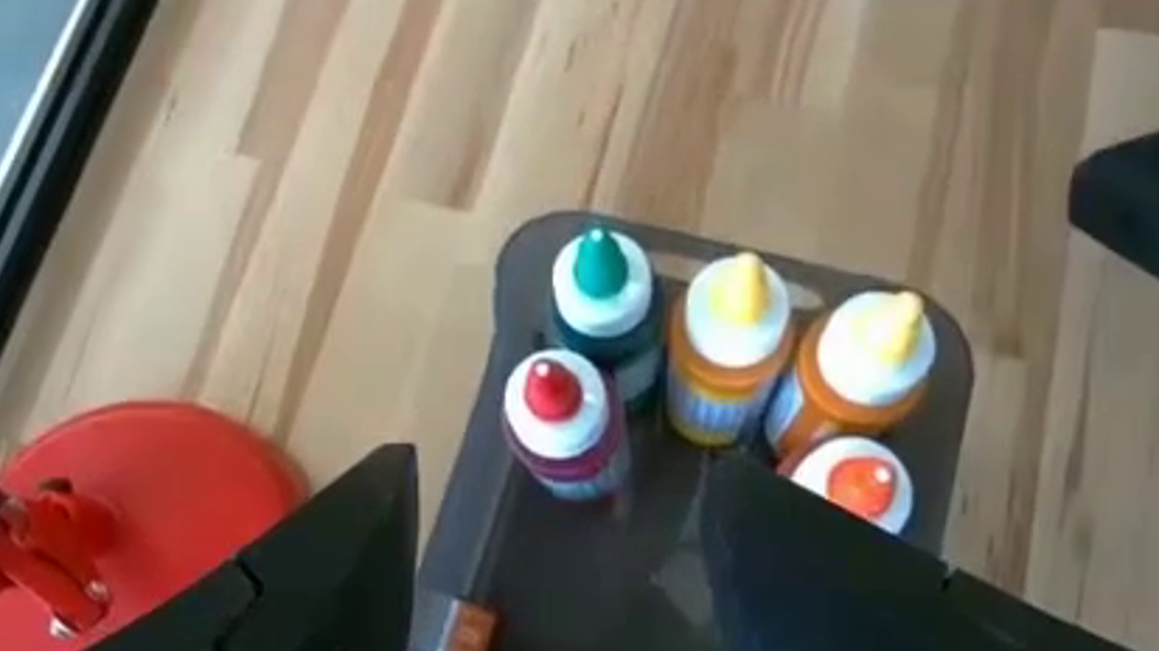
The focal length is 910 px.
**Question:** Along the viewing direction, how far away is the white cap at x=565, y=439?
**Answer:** It's about 244 millimetres away.

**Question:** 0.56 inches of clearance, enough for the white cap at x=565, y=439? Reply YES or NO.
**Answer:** NO

